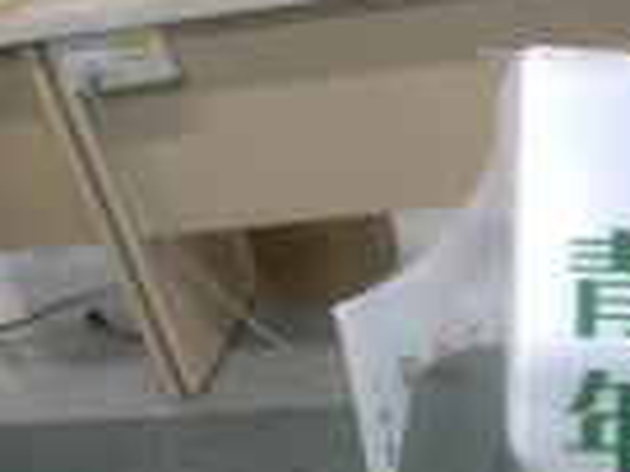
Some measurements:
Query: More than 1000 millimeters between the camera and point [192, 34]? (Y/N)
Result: Y
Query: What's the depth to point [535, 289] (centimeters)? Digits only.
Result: 9.1
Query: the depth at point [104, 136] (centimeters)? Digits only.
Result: 166.8
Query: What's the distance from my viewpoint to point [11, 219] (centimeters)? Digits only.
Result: 180.0
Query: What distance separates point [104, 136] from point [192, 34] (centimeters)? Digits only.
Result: 24.2
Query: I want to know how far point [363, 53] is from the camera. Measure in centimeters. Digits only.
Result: 148.1
